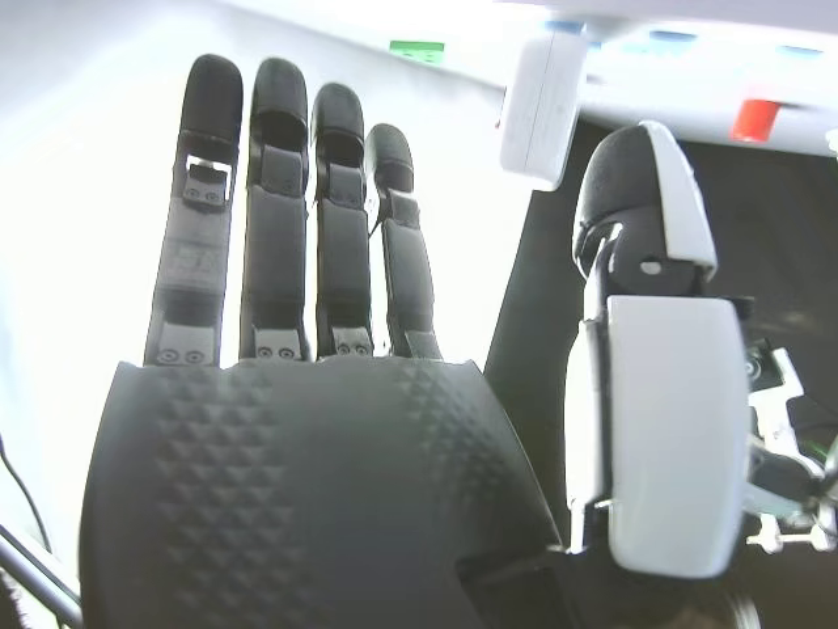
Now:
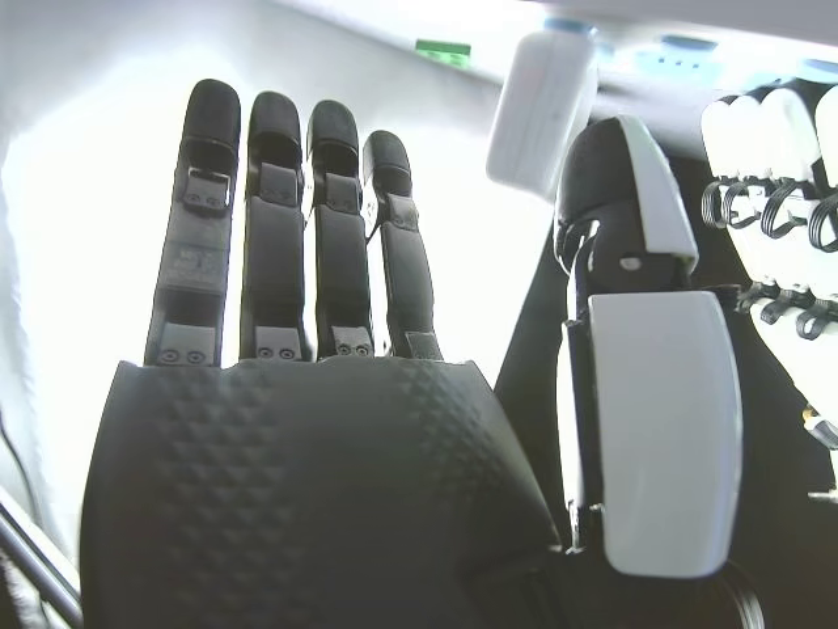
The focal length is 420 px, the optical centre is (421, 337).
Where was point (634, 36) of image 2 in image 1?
[625, 31]
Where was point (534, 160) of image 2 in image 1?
[543, 150]
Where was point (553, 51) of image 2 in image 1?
[553, 48]
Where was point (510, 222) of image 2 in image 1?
[490, 212]
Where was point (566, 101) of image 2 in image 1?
[569, 94]
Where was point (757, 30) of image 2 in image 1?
[737, 23]
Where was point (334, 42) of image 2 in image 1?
[310, 45]
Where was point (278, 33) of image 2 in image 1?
[254, 39]
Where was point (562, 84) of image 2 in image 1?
[564, 79]
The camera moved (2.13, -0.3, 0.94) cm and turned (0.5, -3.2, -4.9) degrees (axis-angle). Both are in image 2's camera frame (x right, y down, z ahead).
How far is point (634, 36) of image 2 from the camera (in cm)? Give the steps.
Match in image 1: (625, 31)
Lens distortion: too large to triangulate
Depth ≈ 13.6 cm
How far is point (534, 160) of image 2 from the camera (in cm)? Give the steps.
Match in image 1: (543, 150)
Lens distortion: small
Corrected for the turn = (543, 150) rotated by (-0.5, 3.2, 4.9) degrees = (584, 163)
Disparity in x = 584 - 534 = 50 px
Pixels from centre = 584 - 421 = 163 px
Depth = (focal length * move right - pixels from centre * move ahead) / disparity = (420 * 2.13 - 163 * 0.94) / 50 = (894.6 - 153.22) / 50 = 741.38 / 50 = 14.8 cm
